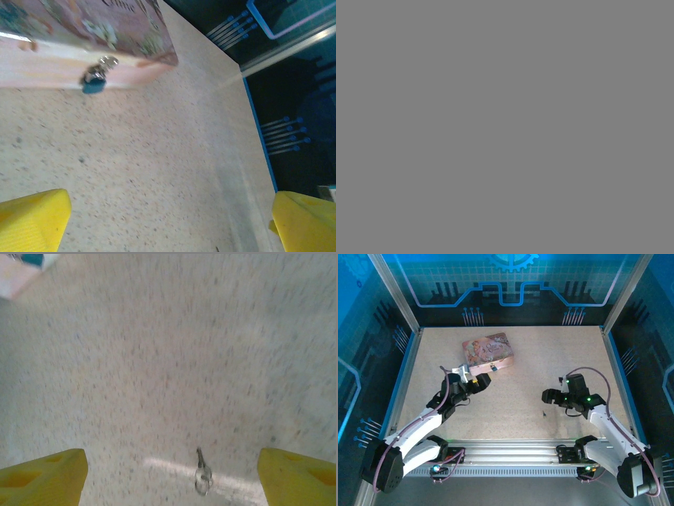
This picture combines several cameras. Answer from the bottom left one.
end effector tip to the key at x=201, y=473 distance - 111 millimeters
